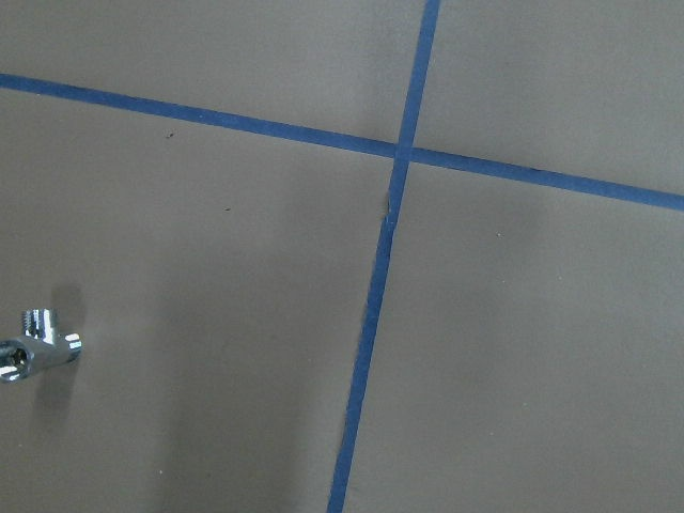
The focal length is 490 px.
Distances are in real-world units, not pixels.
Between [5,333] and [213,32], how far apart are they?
252 millimetres

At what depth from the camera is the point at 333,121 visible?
339mm

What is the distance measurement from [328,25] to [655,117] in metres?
0.232

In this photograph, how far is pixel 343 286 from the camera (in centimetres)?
33.4

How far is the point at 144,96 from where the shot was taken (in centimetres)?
34.3

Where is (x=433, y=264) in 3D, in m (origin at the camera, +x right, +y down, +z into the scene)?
(0.061, 0.006, 0.333)

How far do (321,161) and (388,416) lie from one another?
177mm

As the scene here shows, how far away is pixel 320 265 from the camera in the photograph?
335 mm

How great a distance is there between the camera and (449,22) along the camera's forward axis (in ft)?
1.116

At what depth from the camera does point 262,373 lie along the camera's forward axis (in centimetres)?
33.2

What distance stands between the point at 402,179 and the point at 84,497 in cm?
30.4

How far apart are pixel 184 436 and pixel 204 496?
4.2 centimetres

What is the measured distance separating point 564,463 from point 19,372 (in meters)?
0.342

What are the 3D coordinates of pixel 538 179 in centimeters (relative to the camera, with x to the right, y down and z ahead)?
(13.1, -5.1, 33.4)

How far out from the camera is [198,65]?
13.50 inches

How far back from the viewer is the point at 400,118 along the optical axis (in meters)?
0.338

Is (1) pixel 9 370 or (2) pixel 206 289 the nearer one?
(1) pixel 9 370

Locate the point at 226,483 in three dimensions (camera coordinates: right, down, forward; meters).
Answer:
(-0.078, 0.153, 0.330)

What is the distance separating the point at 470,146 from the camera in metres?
0.336

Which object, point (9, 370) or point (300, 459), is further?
point (300, 459)
